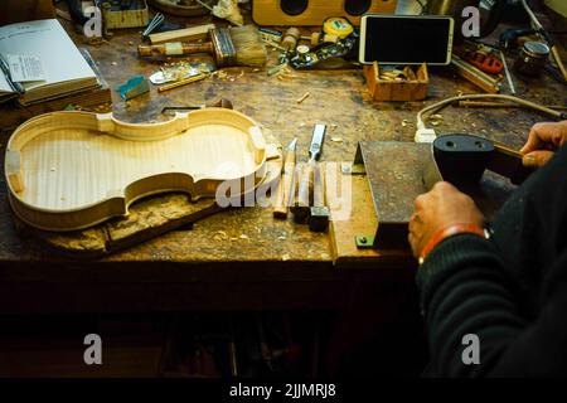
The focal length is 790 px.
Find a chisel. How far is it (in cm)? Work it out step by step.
Pixel: (309, 176)
Endpoints: (297, 222), (320, 125)
Size in the image = sqrt((320 - 297)^2 + (222 - 125)^2) = 100 px
Physical size: about 13.4 cm
Depth = focal length * physical size / size in the image = 790 * 13.4 / 100 = 105.9 cm
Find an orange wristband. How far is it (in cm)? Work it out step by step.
Pixel: (451, 233)
Endpoints: (421, 251), (484, 228)
Size in the image = sqrt((484 - 421)^2 + (251 - 228)^2) = 67 px
Physical size: about 7.7 cm
Depth = focal length * physical size / size in the image = 790 * 7.7 / 67 = 90.8 cm
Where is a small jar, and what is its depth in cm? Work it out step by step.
Pixel: (532, 58)
Endpoints: (519, 72), (544, 44)
Size in the image = sqrt((544 - 519)^2 + (72 - 44)^2) = 38 px
Physical size: about 6.3 cm
Depth = focal length * physical size / size in the image = 790 * 6.3 / 38 = 131.0 cm
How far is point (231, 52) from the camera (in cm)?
129.4
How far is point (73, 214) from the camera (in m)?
0.973
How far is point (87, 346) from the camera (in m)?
1.229
